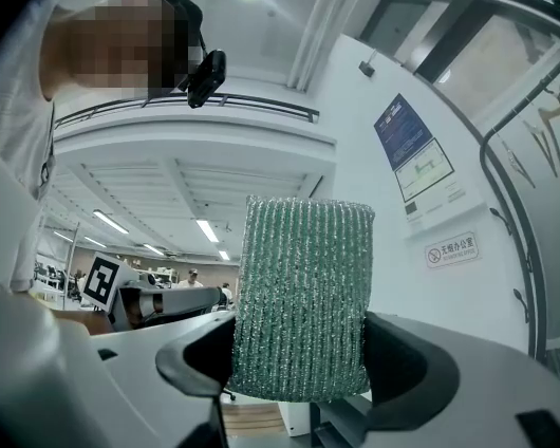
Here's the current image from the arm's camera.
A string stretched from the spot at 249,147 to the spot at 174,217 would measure 267.8 cm.
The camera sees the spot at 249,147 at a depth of 150.6 cm.
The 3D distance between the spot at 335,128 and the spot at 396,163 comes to 120.4 cm.
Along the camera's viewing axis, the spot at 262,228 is 10.6 cm out.
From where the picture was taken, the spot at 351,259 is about 9.3 cm away.
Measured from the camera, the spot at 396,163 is 75.5 cm away.
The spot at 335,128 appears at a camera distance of 167.3 cm.
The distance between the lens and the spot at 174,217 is 321.2 cm.
